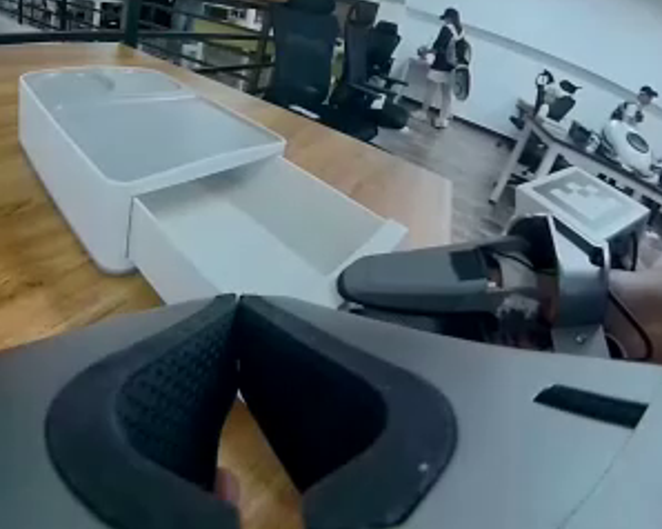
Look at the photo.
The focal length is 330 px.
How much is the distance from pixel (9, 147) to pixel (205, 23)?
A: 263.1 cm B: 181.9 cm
A
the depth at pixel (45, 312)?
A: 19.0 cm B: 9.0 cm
A
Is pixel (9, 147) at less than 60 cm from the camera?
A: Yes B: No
A
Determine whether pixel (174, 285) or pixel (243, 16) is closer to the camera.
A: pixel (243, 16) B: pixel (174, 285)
B
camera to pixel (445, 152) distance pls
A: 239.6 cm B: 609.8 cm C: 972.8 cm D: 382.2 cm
D
